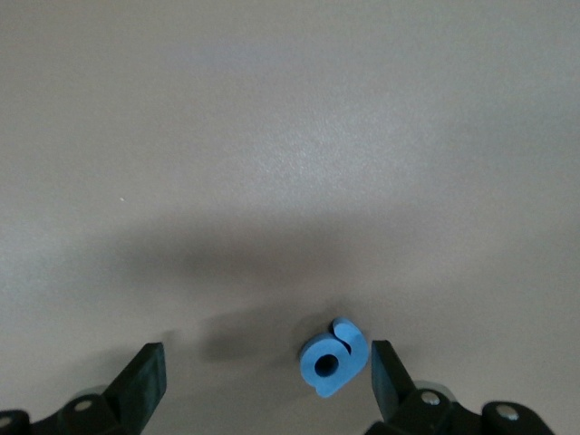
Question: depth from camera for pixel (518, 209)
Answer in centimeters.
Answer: 16.2 centimeters

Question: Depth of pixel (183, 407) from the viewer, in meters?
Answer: 0.164 meters

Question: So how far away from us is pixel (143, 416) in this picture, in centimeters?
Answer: 12.6 centimeters

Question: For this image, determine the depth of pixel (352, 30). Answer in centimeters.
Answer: 15.7 centimeters

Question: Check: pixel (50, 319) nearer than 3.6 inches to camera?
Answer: no

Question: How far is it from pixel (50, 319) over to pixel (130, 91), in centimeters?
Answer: 11.1 centimeters

